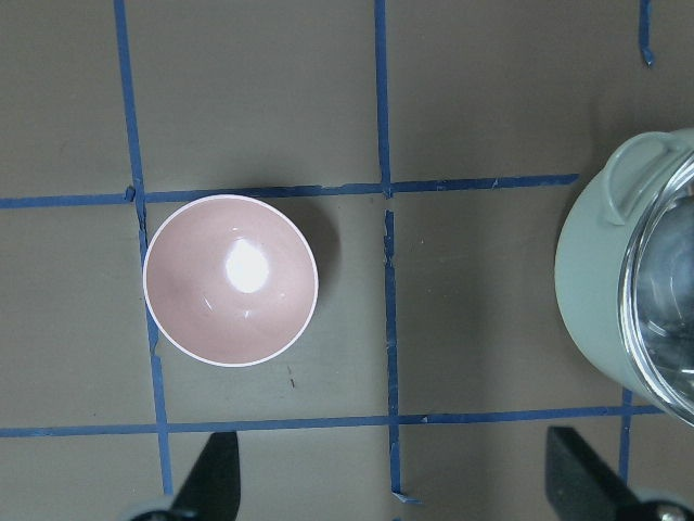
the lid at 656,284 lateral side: right
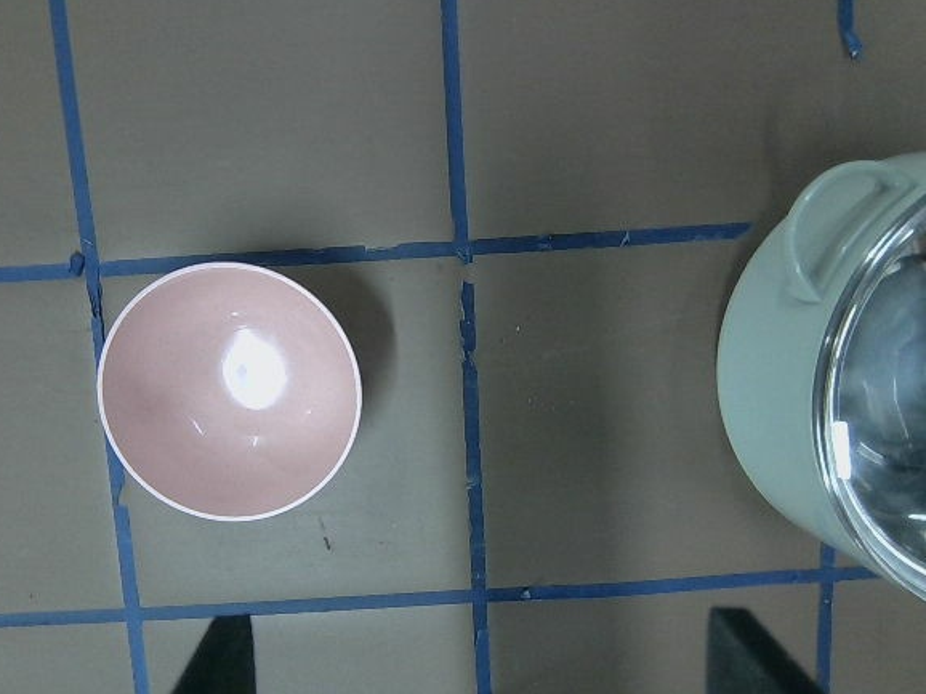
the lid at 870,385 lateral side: right
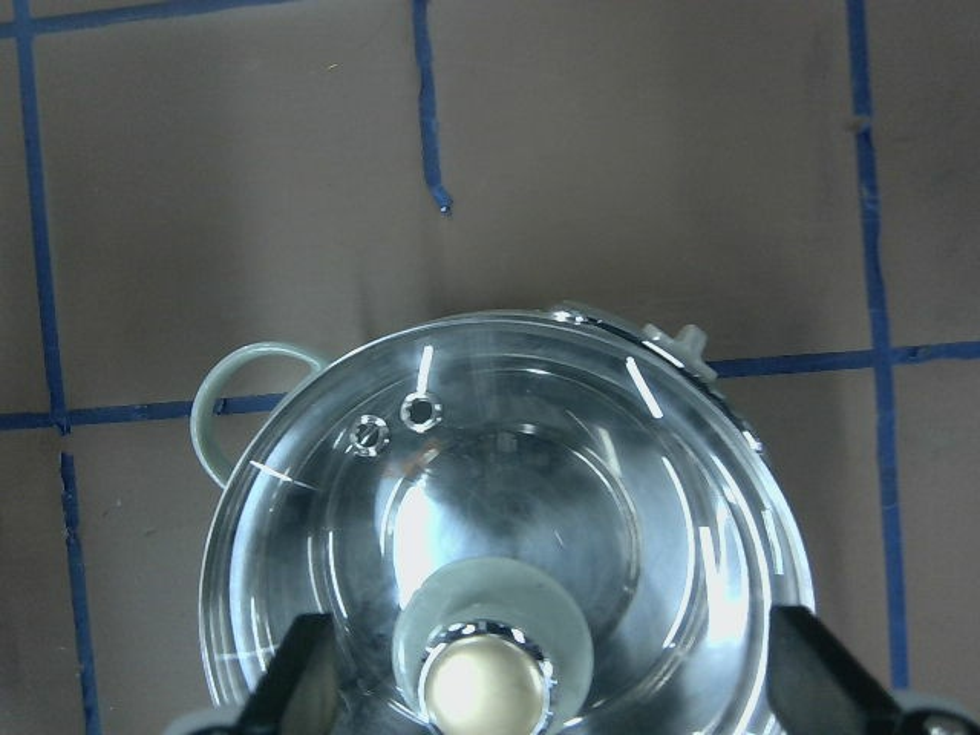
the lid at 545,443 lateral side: right
